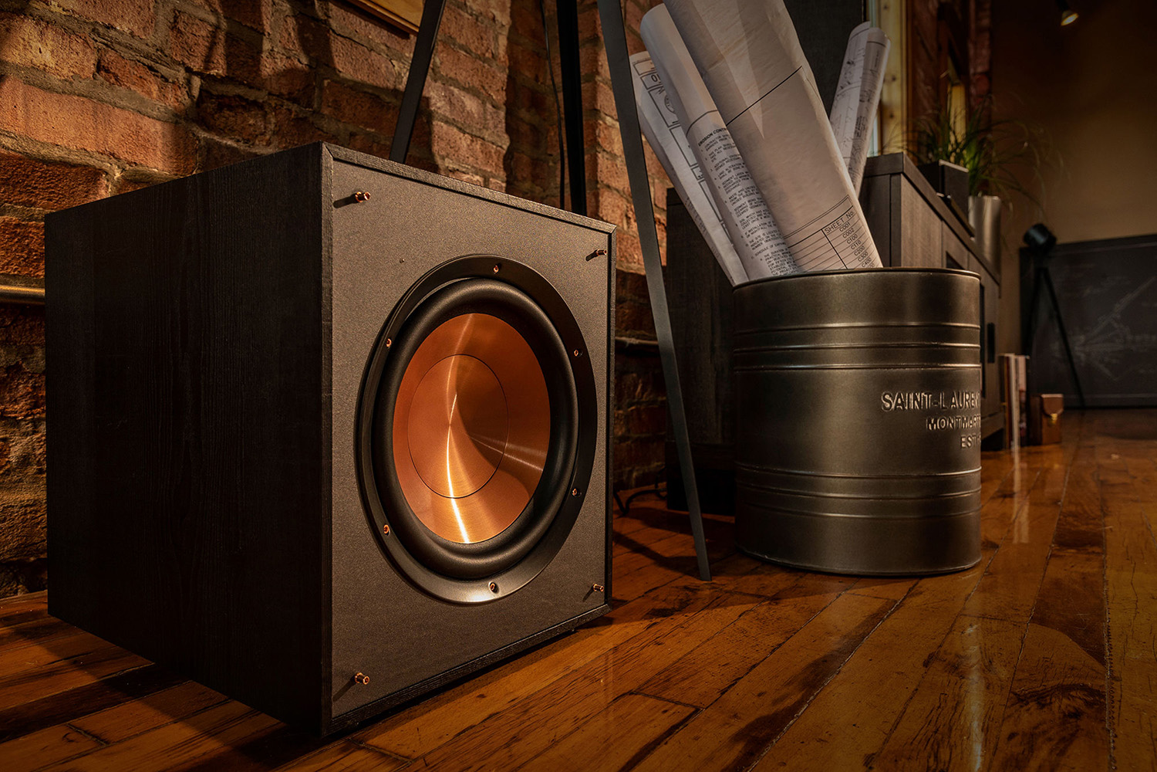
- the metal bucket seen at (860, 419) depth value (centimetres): 104.2
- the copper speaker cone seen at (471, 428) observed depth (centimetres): 77.5
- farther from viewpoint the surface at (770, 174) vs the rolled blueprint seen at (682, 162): rolled blueprint seen at (682, 162)
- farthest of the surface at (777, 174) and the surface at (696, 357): surface at (696, 357)
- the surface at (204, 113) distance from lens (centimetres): 102.2
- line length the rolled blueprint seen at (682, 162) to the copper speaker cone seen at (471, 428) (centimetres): 63.0
